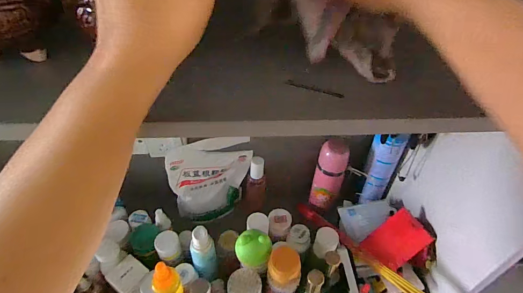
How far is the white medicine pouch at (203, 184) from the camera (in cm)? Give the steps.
Endpoints: (164, 159), (252, 159)
Real span ≈ 19.6 cm
Span in the image = 252 - 164 = 88 px
Focal length ≈ 320 px
Depth = focal length × real span / span in the image = 320 × 19.6 / 88 = 71.3 cm
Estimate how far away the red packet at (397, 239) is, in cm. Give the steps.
Endpoints: (376, 260), (420, 222)
Real span ≈ 10.6 cm
Span in the image = √((420 - 376)² + (260 - 222)²) = 58 px
Depth = focal length × real span / span in the image = 320 × 10.6 / 58 = 58.5 cm
